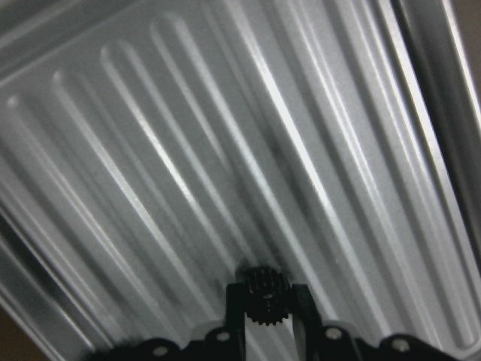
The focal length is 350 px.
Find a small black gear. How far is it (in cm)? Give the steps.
Location: (267, 286)
Edge pixels: (267, 267), (267, 324)
Size in pixels = 324 - 267 = 57 px
Real size: about 2.4 cm
Depth = focal length * real size / size in pixels = 350 * 2.4 / 57 = 14.7 cm
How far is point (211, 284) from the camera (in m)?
0.159
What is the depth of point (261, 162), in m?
0.143
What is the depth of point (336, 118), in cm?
14.0
